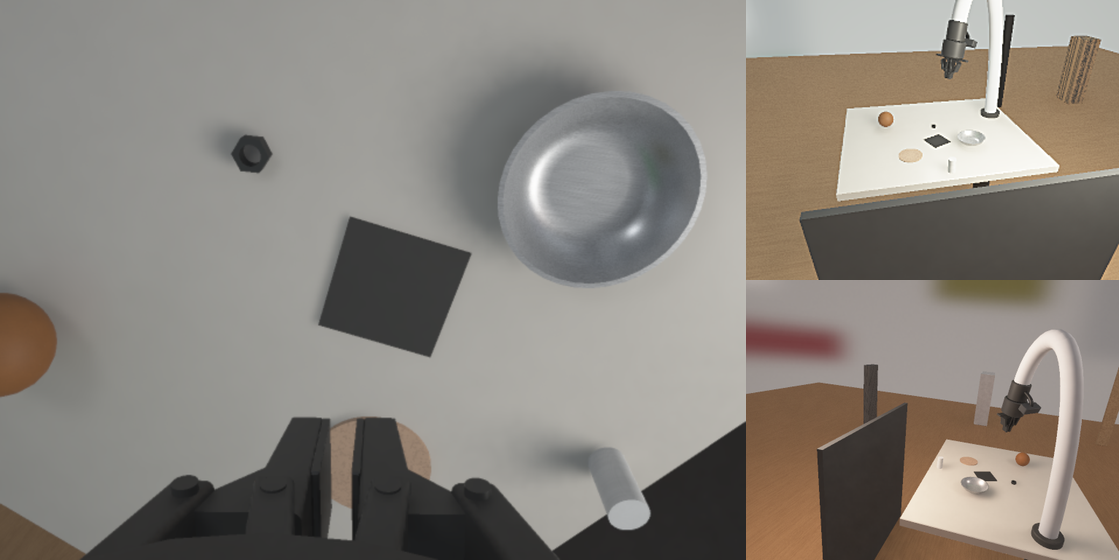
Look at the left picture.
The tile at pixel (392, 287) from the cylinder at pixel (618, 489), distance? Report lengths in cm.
about 19.9cm

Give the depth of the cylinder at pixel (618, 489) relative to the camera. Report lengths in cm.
about 38.1cm

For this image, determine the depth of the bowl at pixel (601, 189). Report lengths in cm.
about 33.6cm

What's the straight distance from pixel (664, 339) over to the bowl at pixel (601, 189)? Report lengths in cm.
about 11.5cm

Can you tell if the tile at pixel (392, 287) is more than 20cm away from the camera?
yes

